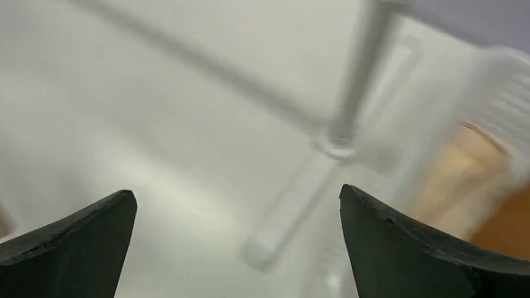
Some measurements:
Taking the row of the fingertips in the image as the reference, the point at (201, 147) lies above it.
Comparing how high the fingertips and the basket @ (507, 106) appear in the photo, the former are lower.
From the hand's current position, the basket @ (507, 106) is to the right.
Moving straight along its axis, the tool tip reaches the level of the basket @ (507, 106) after 0.22 m.
